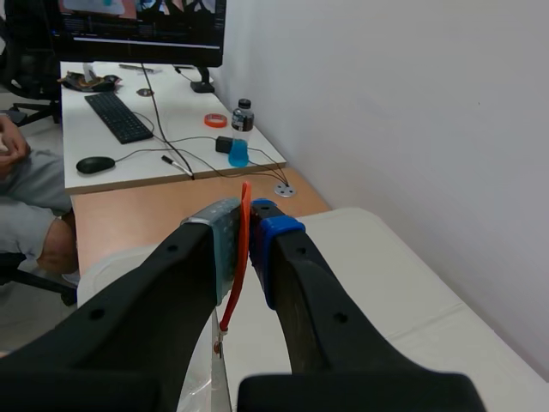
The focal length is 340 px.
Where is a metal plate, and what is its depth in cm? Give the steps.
Position in the image: (285, 190)
Opposite edges: (274, 190), (296, 190)
Apparent size = 296 − 274 = 22 px
Real size ≈ 7.0 cm
Depth = focal length × real size / apparent size = 340 × 7.0 / 22 = 108.2 cm
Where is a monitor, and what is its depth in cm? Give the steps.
Position in the image: (172, 32)
Opposite edges: (50, 33), (223, 33)
Apparent size = 223 − 50 = 173 px
Real size ≈ 59.2 cm
Depth = focal length × real size / apparent size = 340 × 59.2 / 173 = 116.3 cm
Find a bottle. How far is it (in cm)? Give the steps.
Position in the image: (243, 115)
Opposite edges: (236, 167), (246, 98)
Apparent size = √((246 − 236)² + (167 − 98)²) = 70 px
Real size ≈ 22.7 cm
Depth = focal length × real size / apparent size = 340 × 22.7 / 70 = 110.3 cm
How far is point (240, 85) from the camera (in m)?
1.458
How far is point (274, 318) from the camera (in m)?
0.473
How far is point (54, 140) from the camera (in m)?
2.232
